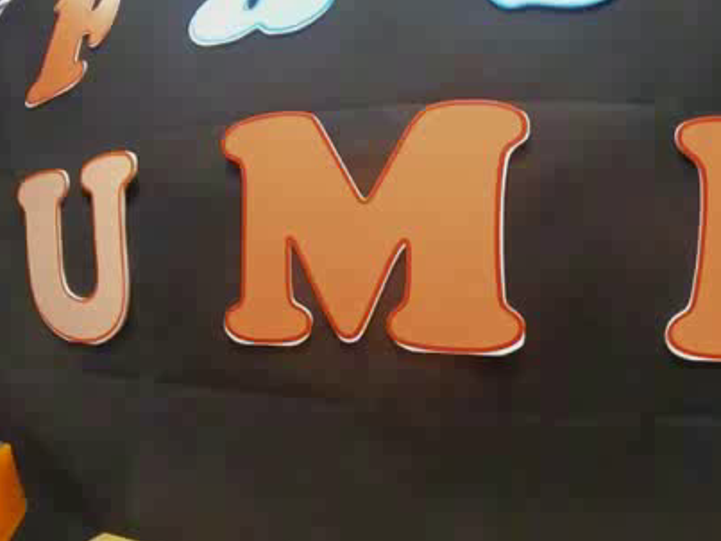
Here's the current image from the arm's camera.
what depth is the black cloth wall at x=473, y=463 at
In millimeters, please.
Answer:
The depth is 610 millimetres.
Need depth of point x=428, y=104 from the camera. In millimeters, please.
Answer:
592 millimetres from the camera.
Give me the range from the camera to point x=684, y=117. In millimeters, please.
Answer:
It's about 501 millimetres away.
What's the range from the camera to point x=496, y=312? In millimeters, please.
Answer:
Roughly 581 millimetres from the viewpoint.
Give me the direct distance from point x=496, y=312 to the black cloth wall at x=473, y=463. In millimeters, please.
Answer:
About 200 millimetres, straight-line.
how far away is point x=433, y=6 from the camera in this shot
In millimeters, please.
Answer:
Depth: 592 millimetres.
Is point x=197, y=147 further away from the camera than point x=553, y=142? Reply YES or NO.
Answer:
YES.
